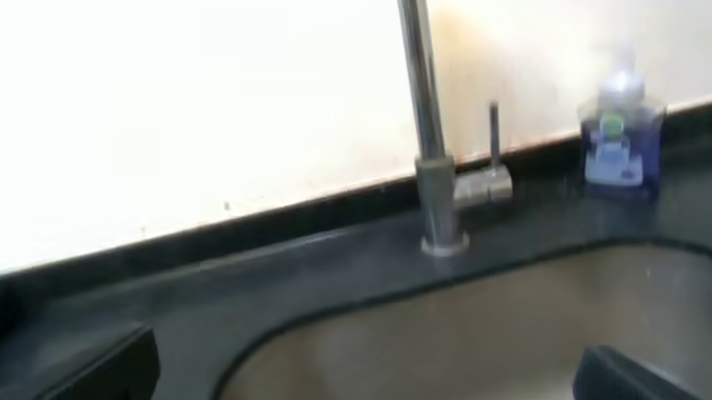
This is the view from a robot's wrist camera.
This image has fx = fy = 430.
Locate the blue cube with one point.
Blue cube not found
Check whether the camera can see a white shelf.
No
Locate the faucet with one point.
column 423, row 123
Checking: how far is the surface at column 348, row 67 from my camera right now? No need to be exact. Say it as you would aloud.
Forty-five centimetres
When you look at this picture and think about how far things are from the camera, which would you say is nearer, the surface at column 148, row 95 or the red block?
No red block in this image
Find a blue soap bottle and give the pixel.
column 621, row 132
